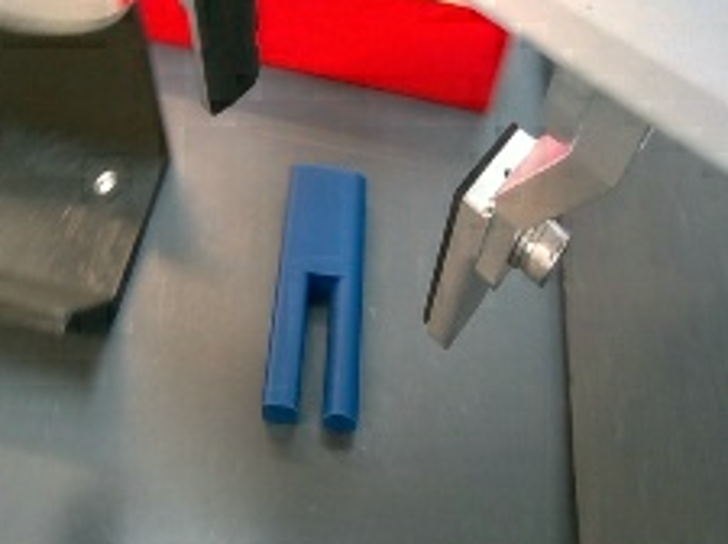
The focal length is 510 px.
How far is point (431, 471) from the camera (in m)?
0.207
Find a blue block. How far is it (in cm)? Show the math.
Position in the image: (325, 244)
Opposite edges: (277, 297), (361, 300)
Apparent span = sqrt((361 - 277)^2 + (300 - 297)^2) = 84 px
Real span: about 3.7 cm
Depth = focal length * real span / apparent span = 510 * 3.7 / 84 = 22.5 cm
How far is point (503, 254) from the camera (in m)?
0.107
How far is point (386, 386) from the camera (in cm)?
22.3
